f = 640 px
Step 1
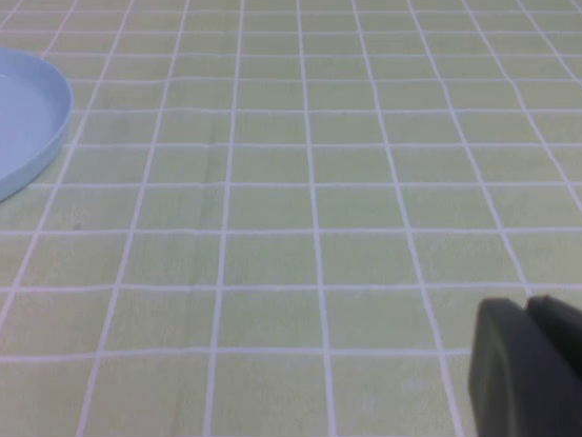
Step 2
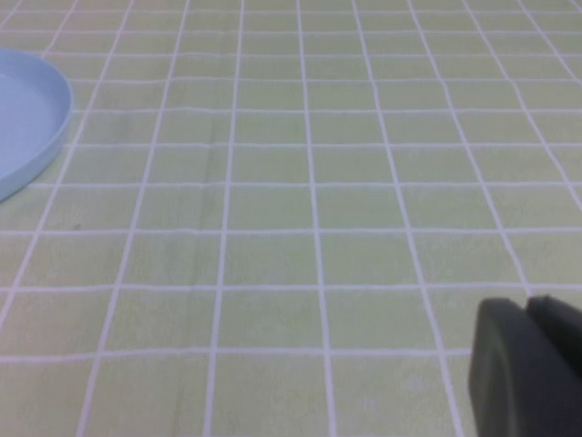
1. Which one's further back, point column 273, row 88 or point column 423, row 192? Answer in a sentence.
Point column 273, row 88 sits farther back.
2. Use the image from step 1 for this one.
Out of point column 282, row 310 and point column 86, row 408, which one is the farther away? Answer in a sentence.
Point column 282, row 310 is the more distant one.
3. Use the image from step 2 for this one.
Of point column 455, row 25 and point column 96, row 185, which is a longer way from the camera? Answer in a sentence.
I think point column 455, row 25.
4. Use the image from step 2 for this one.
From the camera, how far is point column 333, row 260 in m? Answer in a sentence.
Its depth is about 0.325 metres.
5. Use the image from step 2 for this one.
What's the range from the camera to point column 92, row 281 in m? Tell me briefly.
Estimated at 0.312 metres.
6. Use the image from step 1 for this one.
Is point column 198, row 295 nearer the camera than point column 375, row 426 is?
No
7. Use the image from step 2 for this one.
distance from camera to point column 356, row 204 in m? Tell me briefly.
0.358 metres.
